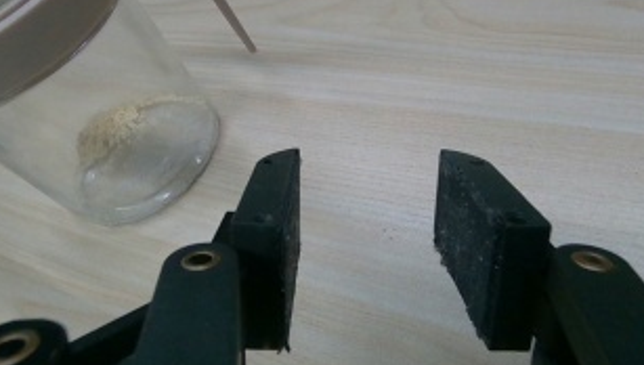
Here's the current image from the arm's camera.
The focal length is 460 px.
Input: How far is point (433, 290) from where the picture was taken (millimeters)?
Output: 144
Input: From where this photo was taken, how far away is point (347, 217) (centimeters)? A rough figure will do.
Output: 17
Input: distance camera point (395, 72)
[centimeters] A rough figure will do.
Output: 20
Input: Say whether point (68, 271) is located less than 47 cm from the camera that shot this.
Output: yes
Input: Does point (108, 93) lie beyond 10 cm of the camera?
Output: yes
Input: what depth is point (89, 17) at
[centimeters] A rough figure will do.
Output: 14
